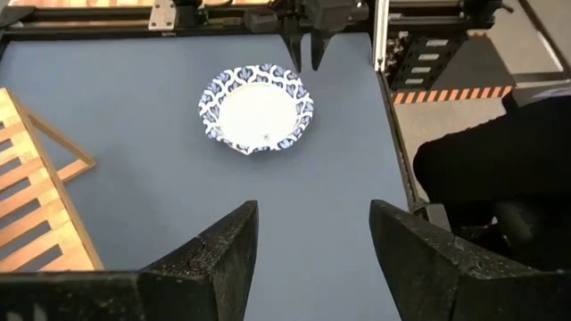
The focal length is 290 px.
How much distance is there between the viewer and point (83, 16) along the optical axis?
1.887 ft

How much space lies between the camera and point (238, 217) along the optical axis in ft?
0.292

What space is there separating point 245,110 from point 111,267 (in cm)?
31.5

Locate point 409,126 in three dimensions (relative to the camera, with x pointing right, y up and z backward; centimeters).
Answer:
(65.9, 19.9, -156.4)

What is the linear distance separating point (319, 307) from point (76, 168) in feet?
1.387

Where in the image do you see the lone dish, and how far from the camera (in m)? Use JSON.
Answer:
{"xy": [257, 109], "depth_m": 0.510}

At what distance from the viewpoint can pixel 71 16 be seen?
57.5cm

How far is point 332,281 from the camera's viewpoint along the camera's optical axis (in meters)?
0.406

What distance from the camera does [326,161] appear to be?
0.497 meters

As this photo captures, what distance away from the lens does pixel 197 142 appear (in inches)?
19.53

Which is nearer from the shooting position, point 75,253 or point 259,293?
point 75,253

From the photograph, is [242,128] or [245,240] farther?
[242,128]

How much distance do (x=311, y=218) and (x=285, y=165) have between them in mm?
101

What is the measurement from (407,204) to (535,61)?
2.043 m

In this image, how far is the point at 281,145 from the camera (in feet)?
1.513

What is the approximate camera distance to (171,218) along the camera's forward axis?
0.434m

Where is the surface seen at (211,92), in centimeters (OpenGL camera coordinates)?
(-13.5, 12.4, -50.6)
